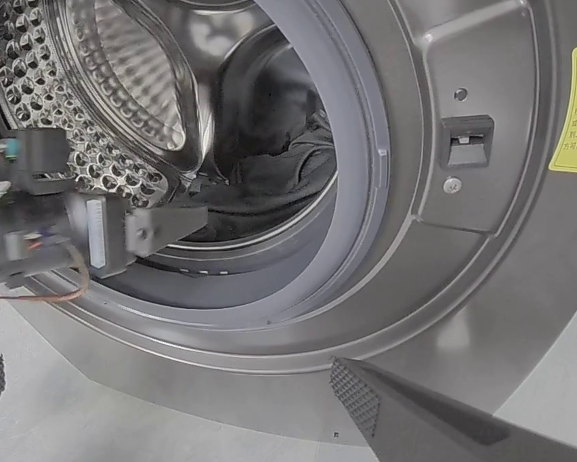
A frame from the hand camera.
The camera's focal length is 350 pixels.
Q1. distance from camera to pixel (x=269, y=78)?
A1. That's 0.443 metres.

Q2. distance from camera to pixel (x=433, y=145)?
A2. That's 0.151 metres.

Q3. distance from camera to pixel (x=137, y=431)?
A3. That's 0.508 metres.

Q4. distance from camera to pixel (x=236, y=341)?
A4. That's 0.300 metres.

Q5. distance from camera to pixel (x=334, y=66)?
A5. That's 0.128 metres.

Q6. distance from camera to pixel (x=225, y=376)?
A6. That's 0.358 metres.

